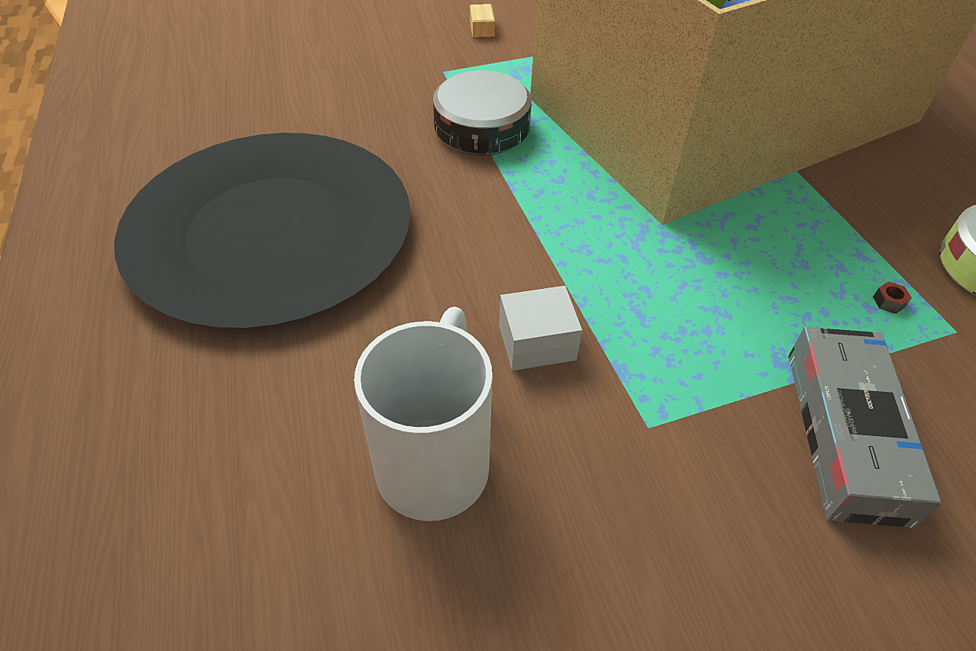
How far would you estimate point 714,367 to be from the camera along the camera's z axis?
47.2 centimetres

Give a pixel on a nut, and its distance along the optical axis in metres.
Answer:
(892, 297), 0.515 metres

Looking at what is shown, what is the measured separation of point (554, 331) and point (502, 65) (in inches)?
14.64

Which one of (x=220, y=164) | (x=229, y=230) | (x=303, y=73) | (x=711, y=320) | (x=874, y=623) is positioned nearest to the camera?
(x=874, y=623)

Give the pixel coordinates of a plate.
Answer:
(261, 230)

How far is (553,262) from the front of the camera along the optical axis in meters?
0.53

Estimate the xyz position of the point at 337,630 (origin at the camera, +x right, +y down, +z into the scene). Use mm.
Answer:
(-76, 154, 362)

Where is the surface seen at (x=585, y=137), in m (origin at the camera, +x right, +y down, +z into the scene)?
(0.083, -0.161, 0.613)

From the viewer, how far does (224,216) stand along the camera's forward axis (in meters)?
0.55

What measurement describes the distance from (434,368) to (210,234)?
0.25 m

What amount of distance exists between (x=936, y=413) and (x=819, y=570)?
14.6cm

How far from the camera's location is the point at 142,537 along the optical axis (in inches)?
15.41

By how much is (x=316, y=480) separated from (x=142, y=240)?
0.795ft

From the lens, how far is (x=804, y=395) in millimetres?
446

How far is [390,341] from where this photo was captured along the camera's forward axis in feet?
1.21

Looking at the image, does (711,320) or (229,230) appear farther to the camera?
(229,230)

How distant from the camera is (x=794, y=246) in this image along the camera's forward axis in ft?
1.80

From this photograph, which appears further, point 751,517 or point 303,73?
point 303,73

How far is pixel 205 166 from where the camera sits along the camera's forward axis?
580 mm
